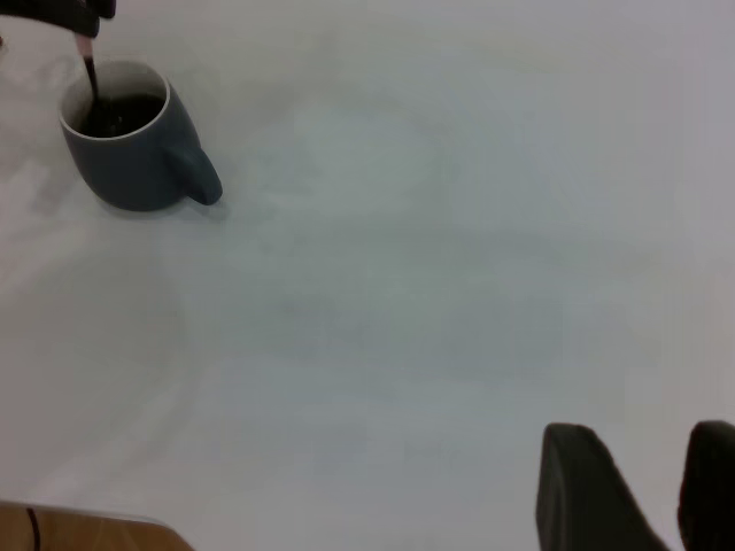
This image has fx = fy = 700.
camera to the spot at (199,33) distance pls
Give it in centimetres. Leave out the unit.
66
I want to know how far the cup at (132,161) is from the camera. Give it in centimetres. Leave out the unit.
52
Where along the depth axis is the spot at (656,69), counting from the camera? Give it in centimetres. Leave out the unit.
64
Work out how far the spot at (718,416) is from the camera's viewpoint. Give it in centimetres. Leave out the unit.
49
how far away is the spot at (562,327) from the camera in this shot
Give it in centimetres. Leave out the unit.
52
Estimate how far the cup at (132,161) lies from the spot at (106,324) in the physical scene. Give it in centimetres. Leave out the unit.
12
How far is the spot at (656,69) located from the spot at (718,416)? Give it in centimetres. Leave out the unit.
33
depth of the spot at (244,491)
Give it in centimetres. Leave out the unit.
47
